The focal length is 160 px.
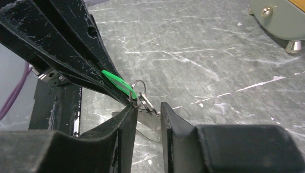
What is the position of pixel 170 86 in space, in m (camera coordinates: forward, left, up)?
(0.343, -0.034, -0.001)

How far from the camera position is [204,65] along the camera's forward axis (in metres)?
0.357

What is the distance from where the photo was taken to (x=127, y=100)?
15.6cm

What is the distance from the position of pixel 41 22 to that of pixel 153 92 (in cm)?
25.7

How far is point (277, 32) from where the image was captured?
32.9cm

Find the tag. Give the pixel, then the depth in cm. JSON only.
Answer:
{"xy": [116, 82], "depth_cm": 13.8}

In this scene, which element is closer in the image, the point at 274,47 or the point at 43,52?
the point at 43,52

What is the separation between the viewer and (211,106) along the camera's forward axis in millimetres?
303

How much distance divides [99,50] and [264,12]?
368 mm

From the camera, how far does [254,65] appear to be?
33.4cm

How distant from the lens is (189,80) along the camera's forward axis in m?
0.342

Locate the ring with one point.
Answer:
(138,88)

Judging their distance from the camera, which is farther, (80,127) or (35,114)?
(35,114)

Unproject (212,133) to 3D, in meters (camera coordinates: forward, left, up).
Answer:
(0.033, -0.012, -0.010)

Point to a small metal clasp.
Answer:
(147, 102)

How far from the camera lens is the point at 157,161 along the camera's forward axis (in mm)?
267

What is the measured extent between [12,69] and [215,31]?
60.2cm

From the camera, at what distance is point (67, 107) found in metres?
0.357

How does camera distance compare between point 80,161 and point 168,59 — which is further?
point 168,59

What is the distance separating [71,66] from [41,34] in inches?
1.17
